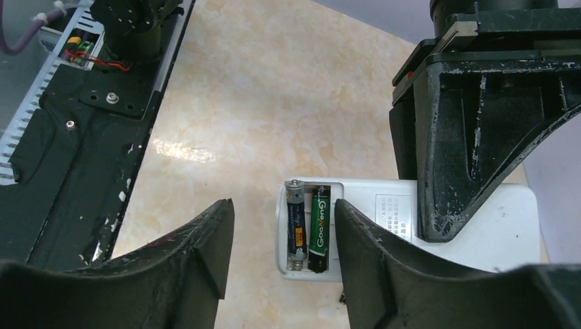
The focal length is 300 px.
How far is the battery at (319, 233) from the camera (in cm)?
15.2
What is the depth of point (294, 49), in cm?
50.7
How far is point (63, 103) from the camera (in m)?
0.333
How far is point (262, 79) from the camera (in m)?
0.458
